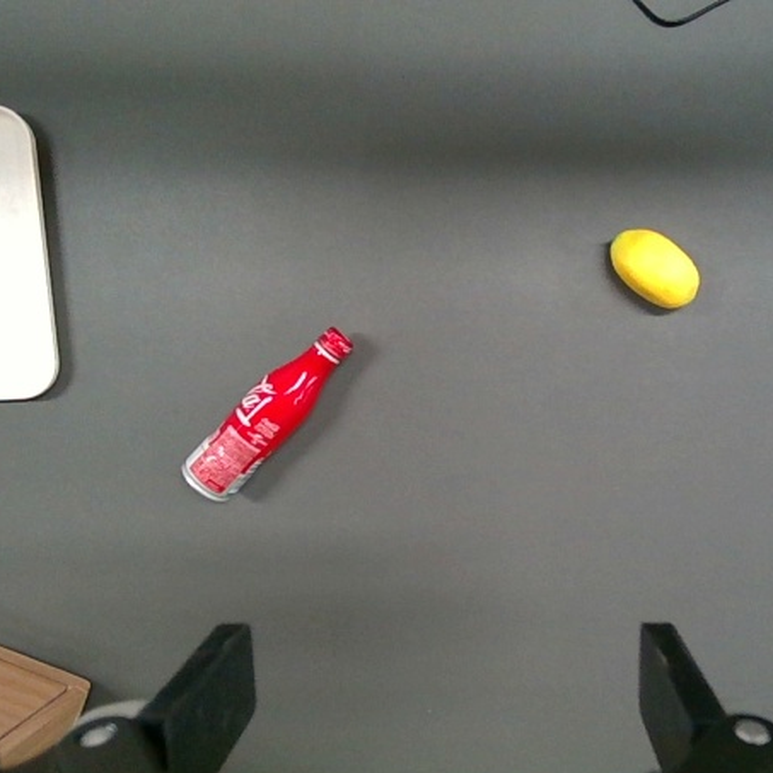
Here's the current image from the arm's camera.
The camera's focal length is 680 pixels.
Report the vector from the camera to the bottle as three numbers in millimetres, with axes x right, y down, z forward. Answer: (-174, 12, 541)
